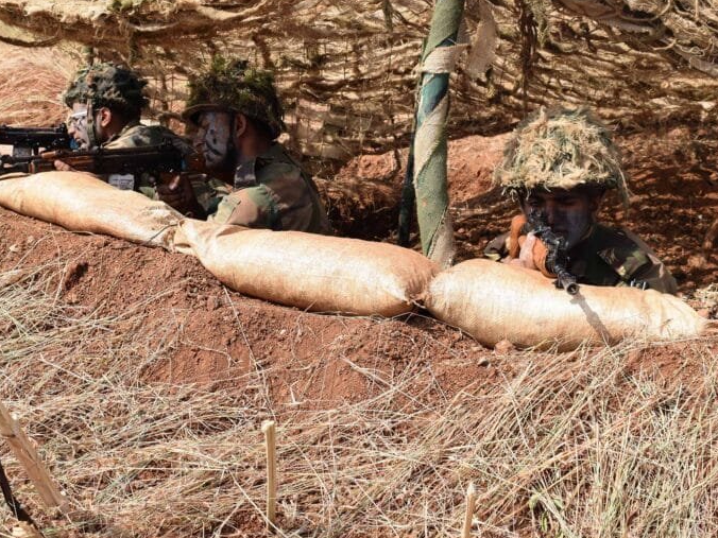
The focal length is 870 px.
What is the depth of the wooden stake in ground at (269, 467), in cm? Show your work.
Edge pixels: (268, 419), (272, 526)
Actual span ≈ 25.0 cm
Span in the image = √((272 - 268)² + (526 - 419)²) = 107 px
Depth = focal length · actual span / span in the image = 870 · 25.0 / 107 = 203.3 cm
